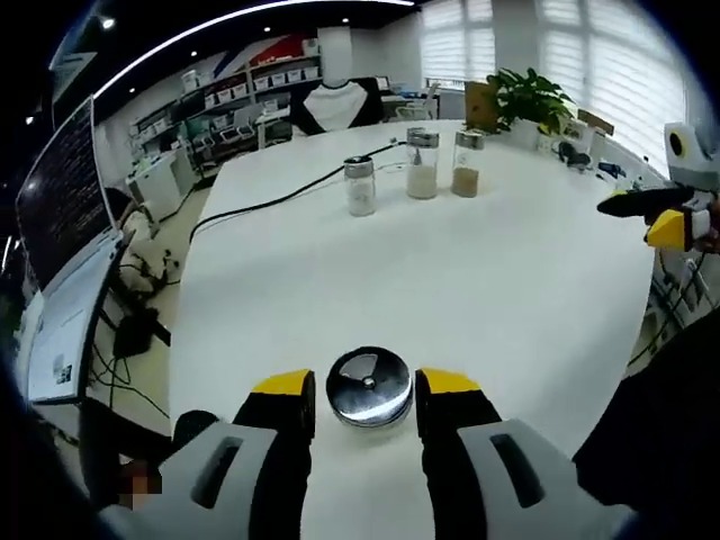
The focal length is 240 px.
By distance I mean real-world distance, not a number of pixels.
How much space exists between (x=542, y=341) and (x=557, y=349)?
21 mm

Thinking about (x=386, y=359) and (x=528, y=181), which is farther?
(x=528, y=181)

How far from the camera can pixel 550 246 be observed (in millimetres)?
309

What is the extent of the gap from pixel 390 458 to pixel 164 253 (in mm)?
2676

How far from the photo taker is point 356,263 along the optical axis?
0.31 m

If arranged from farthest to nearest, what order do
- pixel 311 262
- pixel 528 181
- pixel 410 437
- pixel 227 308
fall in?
pixel 528 181, pixel 311 262, pixel 227 308, pixel 410 437

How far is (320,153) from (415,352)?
82.3cm

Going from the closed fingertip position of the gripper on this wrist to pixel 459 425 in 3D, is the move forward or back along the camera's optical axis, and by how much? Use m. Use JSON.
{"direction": "back", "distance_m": 0.068}

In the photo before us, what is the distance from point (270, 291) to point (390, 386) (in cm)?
22.2

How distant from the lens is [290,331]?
23.2 centimetres

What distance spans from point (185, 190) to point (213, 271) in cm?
422.5

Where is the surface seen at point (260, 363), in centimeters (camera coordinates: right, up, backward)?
(-10.5, -9.3, -20.2)

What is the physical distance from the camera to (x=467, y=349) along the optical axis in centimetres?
20.2

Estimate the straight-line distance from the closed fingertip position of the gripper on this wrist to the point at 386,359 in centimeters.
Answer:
1.8

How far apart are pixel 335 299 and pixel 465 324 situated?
0.14 meters

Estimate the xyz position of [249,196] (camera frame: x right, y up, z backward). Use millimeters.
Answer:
(-306, 186, -536)

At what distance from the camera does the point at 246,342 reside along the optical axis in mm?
221

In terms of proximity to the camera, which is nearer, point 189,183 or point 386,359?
point 386,359

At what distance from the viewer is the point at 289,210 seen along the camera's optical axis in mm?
441

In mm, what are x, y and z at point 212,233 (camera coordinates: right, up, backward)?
(-320, 72, -408)

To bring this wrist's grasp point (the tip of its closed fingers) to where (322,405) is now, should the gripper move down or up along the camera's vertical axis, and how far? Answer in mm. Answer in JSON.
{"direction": "down", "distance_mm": 64}

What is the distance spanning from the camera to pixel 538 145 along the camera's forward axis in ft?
2.64

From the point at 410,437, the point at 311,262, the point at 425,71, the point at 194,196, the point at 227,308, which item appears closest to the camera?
the point at 410,437

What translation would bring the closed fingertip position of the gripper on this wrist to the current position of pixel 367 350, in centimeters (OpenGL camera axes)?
(0.2, 0.9, 0.8)

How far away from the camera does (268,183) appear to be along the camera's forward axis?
58.9cm

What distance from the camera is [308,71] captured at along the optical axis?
129.72 inches
